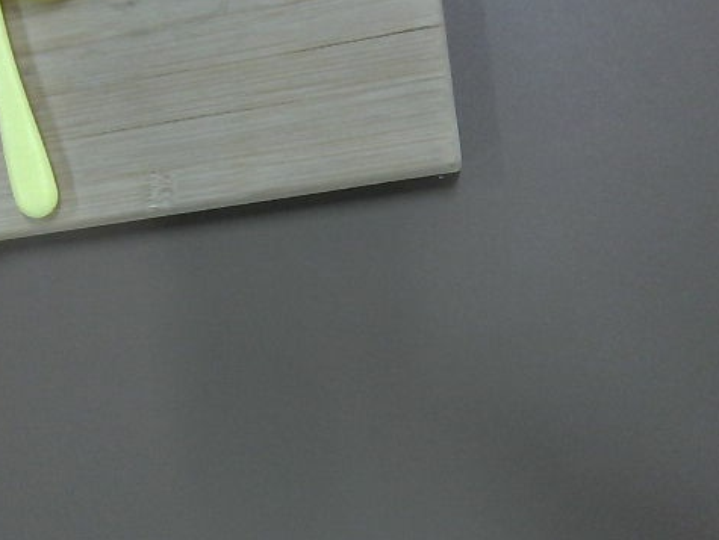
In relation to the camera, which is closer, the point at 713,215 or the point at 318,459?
the point at 713,215

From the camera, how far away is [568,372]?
12.64 inches

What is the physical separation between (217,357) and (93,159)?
0.113m

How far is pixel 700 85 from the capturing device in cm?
30.9

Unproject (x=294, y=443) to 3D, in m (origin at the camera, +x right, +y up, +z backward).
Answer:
(-0.032, -0.086, -0.342)

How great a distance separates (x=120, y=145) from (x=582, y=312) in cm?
23.1

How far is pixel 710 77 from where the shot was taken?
1.010 feet

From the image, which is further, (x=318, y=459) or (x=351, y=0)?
(x=318, y=459)

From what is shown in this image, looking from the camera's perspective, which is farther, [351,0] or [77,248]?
[77,248]

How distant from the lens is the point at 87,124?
341mm

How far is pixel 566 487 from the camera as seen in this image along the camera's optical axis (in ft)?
1.058

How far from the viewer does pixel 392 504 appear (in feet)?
1.101

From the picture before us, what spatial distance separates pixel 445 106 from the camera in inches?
12.36

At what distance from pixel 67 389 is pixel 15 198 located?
0.325 ft

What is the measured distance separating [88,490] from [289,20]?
25.5cm

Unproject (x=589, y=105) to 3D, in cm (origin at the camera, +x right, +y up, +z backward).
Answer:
(10.4, 7.4, -31.6)

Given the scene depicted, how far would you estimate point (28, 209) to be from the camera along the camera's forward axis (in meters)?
0.339

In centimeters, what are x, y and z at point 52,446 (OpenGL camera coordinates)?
(-15.9, -9.2, -36.2)

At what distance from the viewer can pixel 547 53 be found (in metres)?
0.318

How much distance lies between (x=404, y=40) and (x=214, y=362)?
0.178m

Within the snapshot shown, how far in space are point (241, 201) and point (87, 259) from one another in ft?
0.292
